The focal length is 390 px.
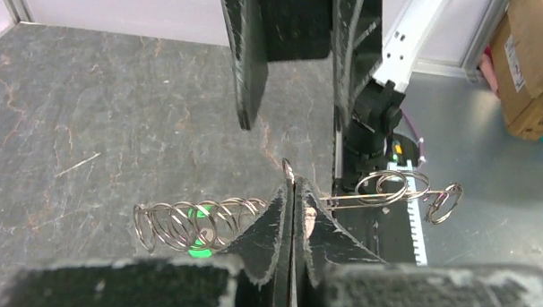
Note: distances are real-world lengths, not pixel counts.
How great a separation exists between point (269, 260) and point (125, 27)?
0.94 m

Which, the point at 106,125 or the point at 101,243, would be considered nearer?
the point at 101,243

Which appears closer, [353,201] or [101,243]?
[101,243]

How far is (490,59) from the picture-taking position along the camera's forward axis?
2.647 ft

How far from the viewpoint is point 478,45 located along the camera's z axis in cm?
79.9

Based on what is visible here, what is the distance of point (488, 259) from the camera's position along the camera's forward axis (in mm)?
520

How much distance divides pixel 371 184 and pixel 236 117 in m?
0.27

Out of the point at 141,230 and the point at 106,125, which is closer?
the point at 141,230

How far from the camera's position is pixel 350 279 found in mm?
33

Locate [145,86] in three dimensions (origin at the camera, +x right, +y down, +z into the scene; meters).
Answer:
(-0.236, -0.127, 0.742)

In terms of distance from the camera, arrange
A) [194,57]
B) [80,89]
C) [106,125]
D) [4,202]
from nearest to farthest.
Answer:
1. [4,202]
2. [106,125]
3. [80,89]
4. [194,57]

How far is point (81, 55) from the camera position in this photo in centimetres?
80.1

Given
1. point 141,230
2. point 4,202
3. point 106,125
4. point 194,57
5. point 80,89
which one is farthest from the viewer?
point 194,57

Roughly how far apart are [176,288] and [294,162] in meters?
0.60

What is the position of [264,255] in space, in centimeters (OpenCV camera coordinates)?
(-0.1, 2.1, 8.0)

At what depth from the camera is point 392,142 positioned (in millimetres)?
672

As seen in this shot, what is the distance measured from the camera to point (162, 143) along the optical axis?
0.65 m

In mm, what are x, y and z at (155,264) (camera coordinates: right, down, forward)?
(-10, 10, 35)

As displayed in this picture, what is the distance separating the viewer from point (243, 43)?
0.18 metres

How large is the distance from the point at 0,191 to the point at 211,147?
299 millimetres

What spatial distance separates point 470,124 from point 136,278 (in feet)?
2.57

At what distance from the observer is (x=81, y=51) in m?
0.81

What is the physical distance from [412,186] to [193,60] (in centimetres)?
50.0
